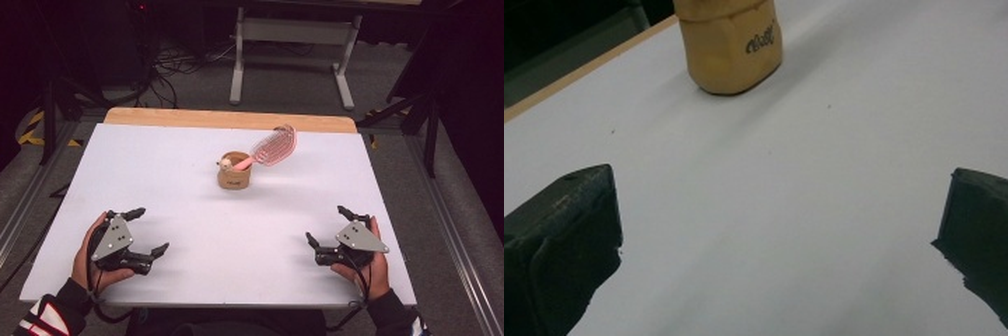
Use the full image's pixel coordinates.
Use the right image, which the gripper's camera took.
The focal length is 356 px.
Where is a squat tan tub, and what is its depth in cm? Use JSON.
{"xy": [730, 43], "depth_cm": 26.2}
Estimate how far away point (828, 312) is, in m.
0.145
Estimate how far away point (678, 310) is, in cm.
16.2
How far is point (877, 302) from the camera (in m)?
0.144
